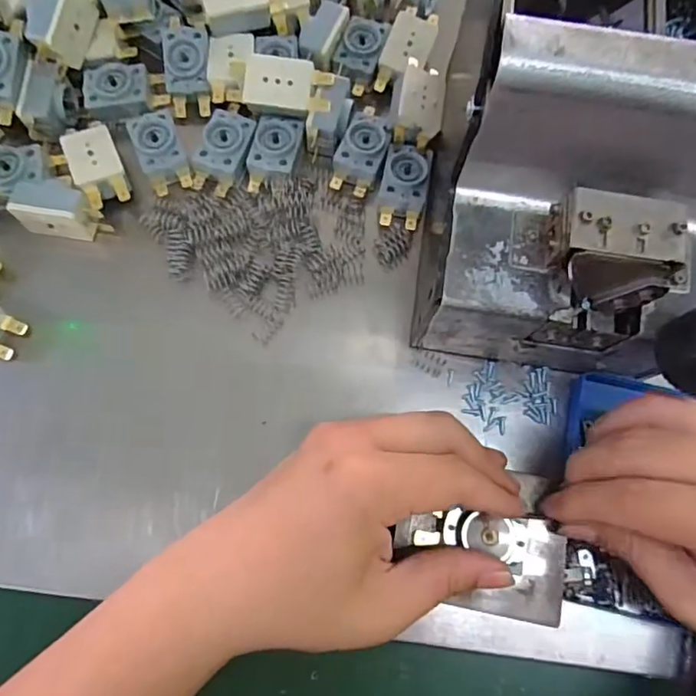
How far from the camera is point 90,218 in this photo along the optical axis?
303mm

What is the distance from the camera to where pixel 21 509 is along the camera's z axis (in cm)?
27.1

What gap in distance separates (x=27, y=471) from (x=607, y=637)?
302mm

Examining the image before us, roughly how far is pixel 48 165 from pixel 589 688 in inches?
16.18

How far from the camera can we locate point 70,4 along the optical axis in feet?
0.970

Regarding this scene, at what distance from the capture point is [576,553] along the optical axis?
0.265 metres

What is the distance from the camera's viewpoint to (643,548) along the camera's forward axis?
222mm

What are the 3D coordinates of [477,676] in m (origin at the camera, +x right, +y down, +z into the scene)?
(0.067, 0.170, 0.277)

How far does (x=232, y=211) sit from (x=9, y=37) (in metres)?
0.154

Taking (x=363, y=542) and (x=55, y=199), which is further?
(x=55, y=199)

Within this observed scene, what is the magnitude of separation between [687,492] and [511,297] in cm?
9.6

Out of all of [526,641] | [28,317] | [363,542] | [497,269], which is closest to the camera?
[363,542]

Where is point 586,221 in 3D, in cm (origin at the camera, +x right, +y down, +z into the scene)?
(9.0, -4.7, 20.2)

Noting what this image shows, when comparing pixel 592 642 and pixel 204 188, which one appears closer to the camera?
pixel 592 642

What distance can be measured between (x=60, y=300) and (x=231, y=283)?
0.098m

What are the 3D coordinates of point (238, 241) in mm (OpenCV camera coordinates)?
(-62, -60, 303)

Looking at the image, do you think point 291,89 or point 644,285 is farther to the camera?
point 291,89

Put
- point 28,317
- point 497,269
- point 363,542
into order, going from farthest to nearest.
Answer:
point 28,317 > point 497,269 > point 363,542

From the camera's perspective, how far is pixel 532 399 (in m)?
0.290

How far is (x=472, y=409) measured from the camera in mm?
289

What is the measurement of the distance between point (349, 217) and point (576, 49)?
159mm

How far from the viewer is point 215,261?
0.298 meters

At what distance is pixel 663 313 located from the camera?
21.9 centimetres
